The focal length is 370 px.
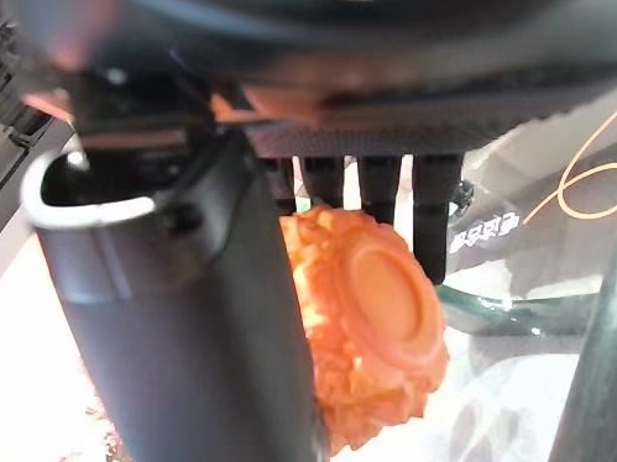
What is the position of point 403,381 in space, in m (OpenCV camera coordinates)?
(0.027, 0.043, 0.101)

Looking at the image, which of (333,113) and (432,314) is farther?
(432,314)

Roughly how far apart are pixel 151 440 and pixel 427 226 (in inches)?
4.11

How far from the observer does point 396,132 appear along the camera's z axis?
6.8 centimetres

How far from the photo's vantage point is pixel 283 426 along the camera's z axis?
0.07 meters

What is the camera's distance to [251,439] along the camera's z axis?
69 millimetres

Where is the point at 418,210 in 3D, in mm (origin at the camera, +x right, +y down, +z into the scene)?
(39, -7, 132)

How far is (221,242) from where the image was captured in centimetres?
5.9

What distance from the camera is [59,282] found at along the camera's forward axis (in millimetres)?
57

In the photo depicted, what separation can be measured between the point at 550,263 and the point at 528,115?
0.33 meters

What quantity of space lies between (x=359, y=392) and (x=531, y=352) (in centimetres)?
27.7

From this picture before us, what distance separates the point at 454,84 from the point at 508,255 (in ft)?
1.27

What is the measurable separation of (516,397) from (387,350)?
0.26m

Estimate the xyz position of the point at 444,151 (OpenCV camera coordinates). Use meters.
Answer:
(0.028, -0.017, 0.078)

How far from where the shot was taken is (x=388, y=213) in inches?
5.38

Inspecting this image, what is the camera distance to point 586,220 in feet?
1.03

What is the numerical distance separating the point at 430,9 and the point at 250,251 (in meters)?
0.04

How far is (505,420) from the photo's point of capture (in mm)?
288

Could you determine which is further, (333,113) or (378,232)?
(378,232)

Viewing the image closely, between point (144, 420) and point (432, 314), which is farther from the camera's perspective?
point (432, 314)

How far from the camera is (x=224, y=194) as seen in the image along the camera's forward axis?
59mm
